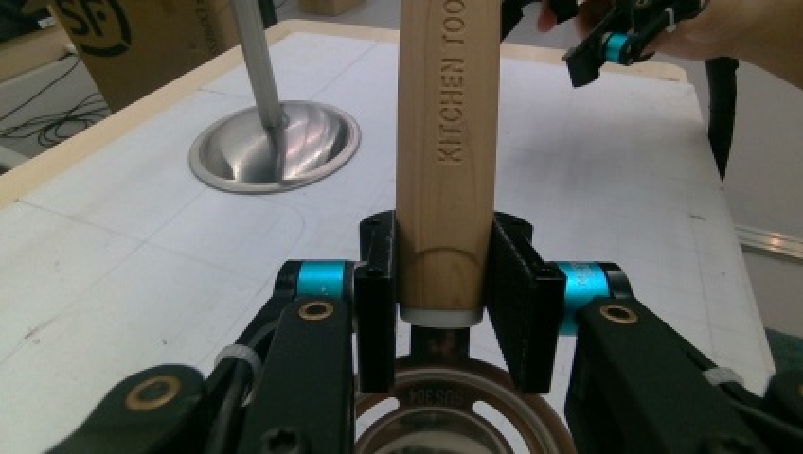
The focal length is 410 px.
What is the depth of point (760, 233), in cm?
117.3
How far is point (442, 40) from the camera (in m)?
0.087
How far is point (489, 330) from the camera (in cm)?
22.8
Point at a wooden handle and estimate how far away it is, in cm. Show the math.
Pixel: (449, 27)
Opposite edges: (399, 162), (493, 164)
Span in pixels = √((493 − 399)² + (164 − 162)²) = 94 px
Actual span ≈ 2.1 cm
Distance from the camera = focal length × actual span / span in pixels = 410 × 2.1 / 94 = 9.2 cm
